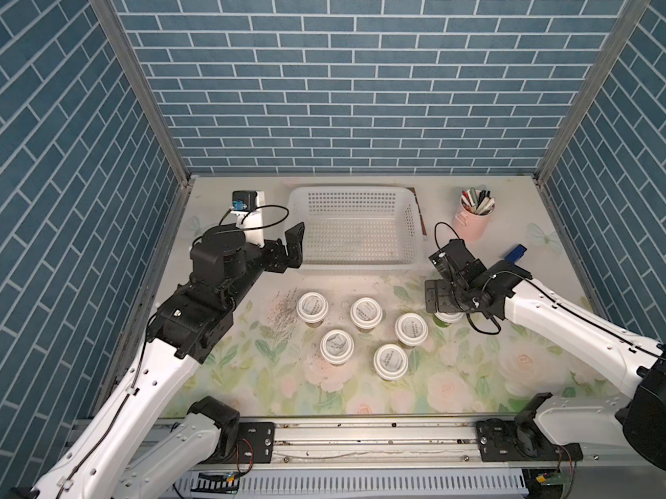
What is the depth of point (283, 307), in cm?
94.2
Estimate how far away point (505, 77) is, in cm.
100.4
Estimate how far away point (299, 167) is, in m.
1.253
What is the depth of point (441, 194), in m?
1.194
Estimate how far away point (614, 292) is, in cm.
94.6
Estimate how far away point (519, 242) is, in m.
1.048
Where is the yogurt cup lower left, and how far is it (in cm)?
(337, 347), 81.6 cm
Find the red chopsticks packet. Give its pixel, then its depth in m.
(419, 207), 1.137 m
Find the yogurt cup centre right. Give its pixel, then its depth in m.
(411, 330), 0.842 m
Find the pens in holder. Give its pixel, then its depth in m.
(479, 203), 1.034 m
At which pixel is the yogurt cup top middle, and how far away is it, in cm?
(366, 313), 86.3 cm
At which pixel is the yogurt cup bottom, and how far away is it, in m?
(390, 361), 0.793 m
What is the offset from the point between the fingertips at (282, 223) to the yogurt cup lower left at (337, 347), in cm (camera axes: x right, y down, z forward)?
10.0, 27.3, 11.0
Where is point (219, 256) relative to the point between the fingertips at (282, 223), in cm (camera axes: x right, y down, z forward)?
-4.0, 3.3, -22.6
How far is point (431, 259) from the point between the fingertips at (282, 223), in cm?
28.4
